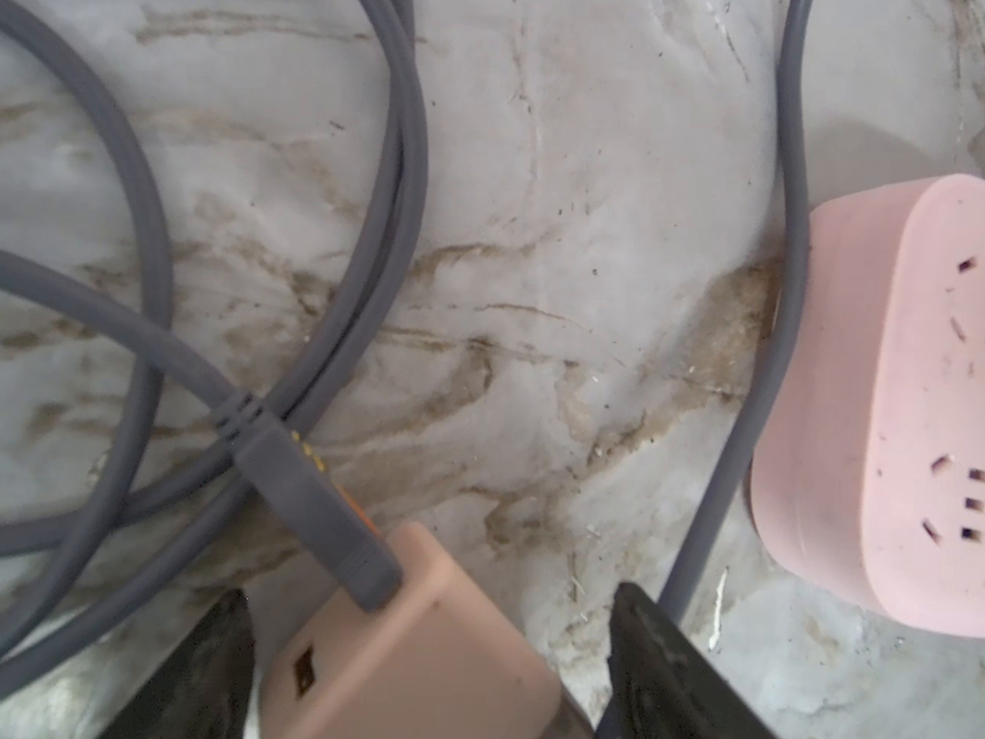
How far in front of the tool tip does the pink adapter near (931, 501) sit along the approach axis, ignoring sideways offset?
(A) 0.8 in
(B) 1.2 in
(A)
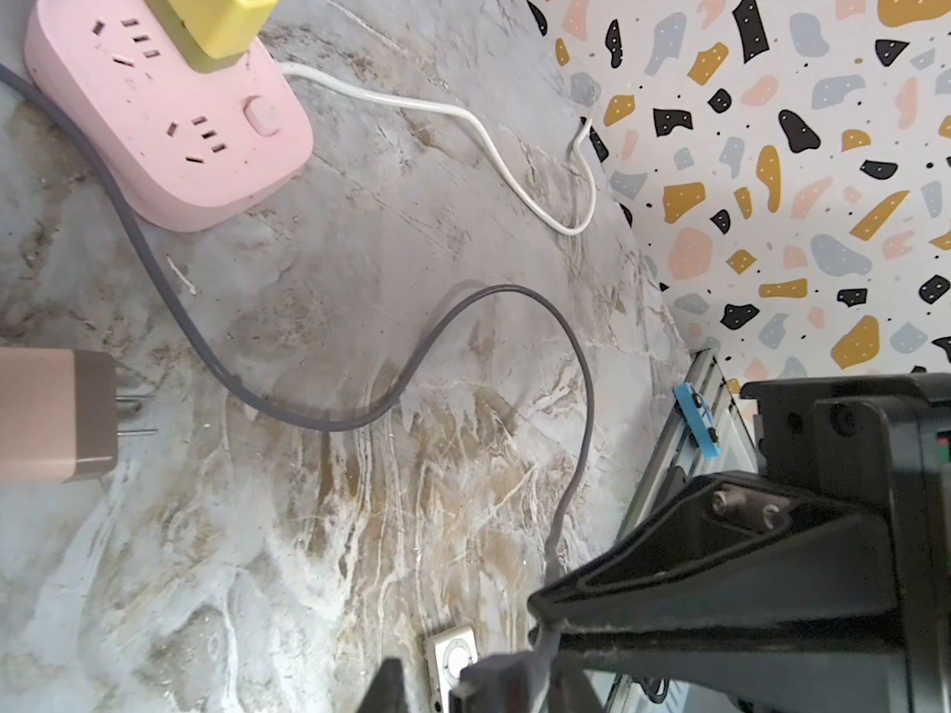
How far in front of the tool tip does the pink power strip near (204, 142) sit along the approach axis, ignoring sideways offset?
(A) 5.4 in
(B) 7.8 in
(B)
